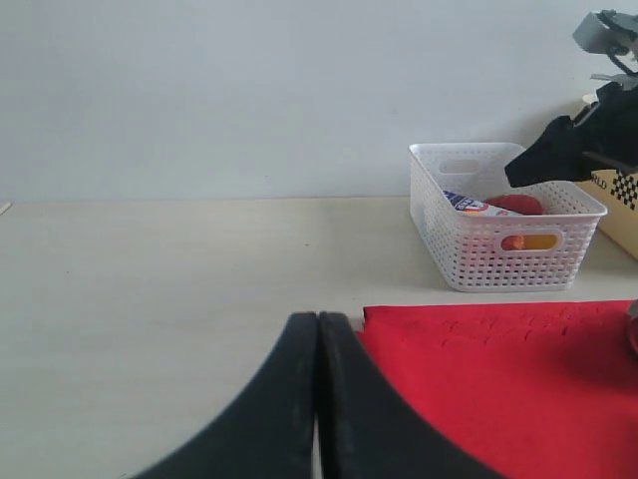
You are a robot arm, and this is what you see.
d_depth(the surface at <287, 181>, the surface at <631, 317>): 9.4 inches.
the surface at <71, 38> distance from viewpoint: 22.3 inches.
sensor-to-surface at <47, 207> distance: 25.8 inches.
